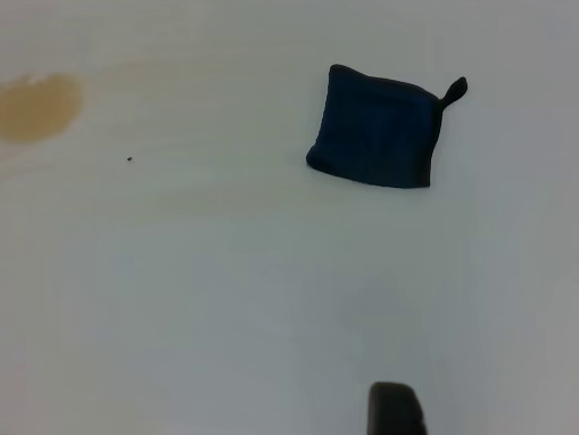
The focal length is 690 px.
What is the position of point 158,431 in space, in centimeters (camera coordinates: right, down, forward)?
(-9.0, 14.7, 47.2)

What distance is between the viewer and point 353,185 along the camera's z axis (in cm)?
59.3

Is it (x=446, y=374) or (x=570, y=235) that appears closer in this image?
(x=446, y=374)

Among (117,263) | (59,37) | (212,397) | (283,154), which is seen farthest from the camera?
(59,37)

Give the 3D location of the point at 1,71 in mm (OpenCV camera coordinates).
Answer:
(-273, -139, 662)

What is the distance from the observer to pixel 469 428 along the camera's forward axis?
47.6 cm

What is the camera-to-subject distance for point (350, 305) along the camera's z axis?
1.728 feet

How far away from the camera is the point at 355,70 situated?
67.0cm

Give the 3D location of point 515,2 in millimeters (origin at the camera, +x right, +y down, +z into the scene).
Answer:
(231, -219, 727)

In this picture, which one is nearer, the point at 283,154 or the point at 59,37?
the point at 283,154

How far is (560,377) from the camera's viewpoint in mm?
498

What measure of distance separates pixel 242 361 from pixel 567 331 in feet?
0.789

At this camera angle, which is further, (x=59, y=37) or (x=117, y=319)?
(x=59, y=37)

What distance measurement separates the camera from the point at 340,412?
48.0 centimetres

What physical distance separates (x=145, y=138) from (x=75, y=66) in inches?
4.58

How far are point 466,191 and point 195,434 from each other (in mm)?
298

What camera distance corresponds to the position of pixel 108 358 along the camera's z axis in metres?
0.501

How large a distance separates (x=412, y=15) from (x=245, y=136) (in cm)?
22.9

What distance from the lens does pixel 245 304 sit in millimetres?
526

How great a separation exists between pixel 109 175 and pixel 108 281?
10.5 cm

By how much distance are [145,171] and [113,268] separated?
98mm

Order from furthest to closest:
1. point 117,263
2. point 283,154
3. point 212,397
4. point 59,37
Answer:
1. point 59,37
2. point 283,154
3. point 117,263
4. point 212,397

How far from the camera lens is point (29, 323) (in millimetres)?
515
